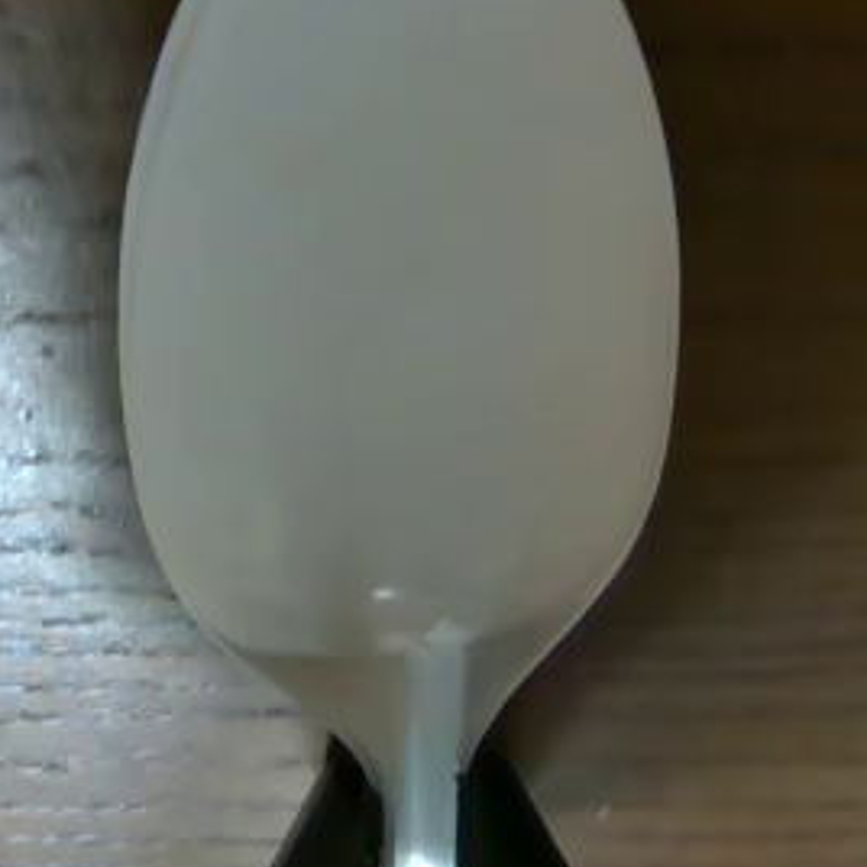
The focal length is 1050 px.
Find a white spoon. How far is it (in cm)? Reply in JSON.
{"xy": [399, 218], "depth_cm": 6.2}
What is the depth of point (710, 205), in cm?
6.8
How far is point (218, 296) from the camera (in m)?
0.065
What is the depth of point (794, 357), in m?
0.074
